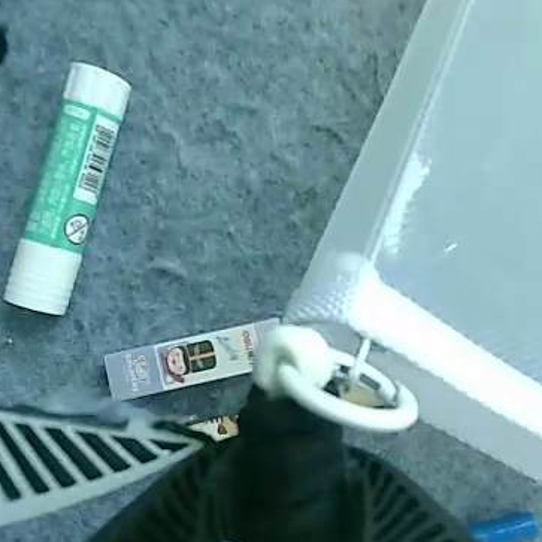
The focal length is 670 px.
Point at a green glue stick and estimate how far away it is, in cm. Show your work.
Pixel: (66, 188)
Endpoints: (32, 309), (104, 69)
Apparent size = sqrt((104 - 32)^2 + (309 - 69)^2) = 251 px
Actual size ≈ 8.3 cm
Distance = focal length * actual size / apparent size = 670 * 8.3 / 251 = 22.2 cm
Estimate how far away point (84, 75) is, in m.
0.22
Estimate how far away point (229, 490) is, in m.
0.11
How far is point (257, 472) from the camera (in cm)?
11.2
